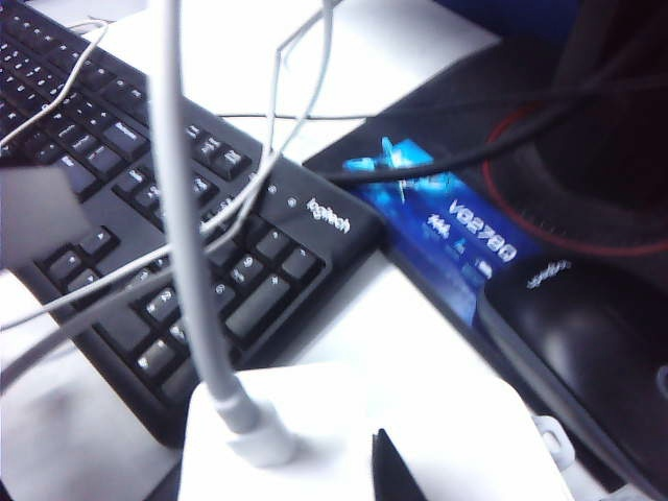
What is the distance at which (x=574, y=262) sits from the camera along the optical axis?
0.717 ft

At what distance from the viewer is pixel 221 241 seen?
261mm

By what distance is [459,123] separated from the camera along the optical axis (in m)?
0.324

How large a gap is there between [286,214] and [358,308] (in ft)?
0.221

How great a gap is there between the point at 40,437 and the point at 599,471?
0.257 metres

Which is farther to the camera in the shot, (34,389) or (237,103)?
(237,103)

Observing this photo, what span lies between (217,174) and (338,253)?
0.099 meters

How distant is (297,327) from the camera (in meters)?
0.234

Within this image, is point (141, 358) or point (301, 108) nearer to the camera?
point (141, 358)

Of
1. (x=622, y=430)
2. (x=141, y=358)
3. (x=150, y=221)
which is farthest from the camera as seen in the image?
(x=150, y=221)

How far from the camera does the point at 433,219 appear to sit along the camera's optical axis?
0.269 m

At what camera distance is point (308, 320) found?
23.8 centimetres

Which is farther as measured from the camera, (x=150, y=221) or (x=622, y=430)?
(x=150, y=221)

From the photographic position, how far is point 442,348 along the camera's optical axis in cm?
23.8

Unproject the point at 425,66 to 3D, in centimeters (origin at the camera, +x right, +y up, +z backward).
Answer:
(7.3, 15.6, -40.6)

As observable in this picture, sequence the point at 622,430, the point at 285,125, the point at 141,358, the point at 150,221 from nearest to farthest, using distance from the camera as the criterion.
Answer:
the point at 622,430 → the point at 141,358 → the point at 150,221 → the point at 285,125

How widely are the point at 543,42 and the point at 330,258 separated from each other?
0.846 ft

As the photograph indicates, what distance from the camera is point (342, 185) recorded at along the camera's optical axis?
290 mm

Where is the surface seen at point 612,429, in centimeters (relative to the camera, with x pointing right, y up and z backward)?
(10.1, -6.7, -17.7)

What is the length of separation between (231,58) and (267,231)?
24.7 cm

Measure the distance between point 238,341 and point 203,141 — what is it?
14.6 cm

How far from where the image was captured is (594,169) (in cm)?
26.0

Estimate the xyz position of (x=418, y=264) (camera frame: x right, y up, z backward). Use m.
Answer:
(0.042, -0.008, -0.255)
